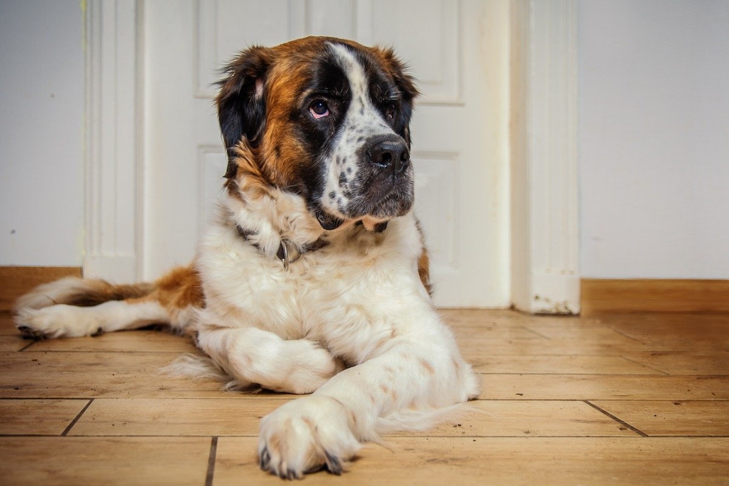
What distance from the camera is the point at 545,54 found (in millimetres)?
2910

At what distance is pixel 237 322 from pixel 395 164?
58cm

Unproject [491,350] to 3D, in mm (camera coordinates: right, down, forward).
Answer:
(438, 370, 2072)

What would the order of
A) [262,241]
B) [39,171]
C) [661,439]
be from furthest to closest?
[39,171]
[262,241]
[661,439]

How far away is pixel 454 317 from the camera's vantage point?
9.31ft

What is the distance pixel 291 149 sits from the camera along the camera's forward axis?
5.31 ft

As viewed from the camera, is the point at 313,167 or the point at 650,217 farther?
the point at 650,217

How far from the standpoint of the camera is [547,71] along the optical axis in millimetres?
2914

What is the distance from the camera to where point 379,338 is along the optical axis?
144cm

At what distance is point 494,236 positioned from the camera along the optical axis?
10.3 ft

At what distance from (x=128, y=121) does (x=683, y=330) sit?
8.79 feet

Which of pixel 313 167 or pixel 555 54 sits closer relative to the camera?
pixel 313 167

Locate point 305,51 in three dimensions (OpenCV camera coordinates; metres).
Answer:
(-0.16, -0.53, 1.67)

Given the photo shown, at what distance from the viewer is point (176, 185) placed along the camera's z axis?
9.68 ft

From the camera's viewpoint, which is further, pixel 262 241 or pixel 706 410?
pixel 262 241

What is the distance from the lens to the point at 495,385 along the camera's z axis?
157 cm

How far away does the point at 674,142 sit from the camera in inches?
117

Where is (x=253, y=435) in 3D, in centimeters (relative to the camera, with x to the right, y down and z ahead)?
(-21, 36, 111)

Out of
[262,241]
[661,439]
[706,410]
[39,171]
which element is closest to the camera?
[661,439]

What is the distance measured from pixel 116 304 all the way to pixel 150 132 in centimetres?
97

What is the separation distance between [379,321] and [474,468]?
534 millimetres

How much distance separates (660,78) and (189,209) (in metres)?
2.42

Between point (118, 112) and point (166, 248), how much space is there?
27.3 inches
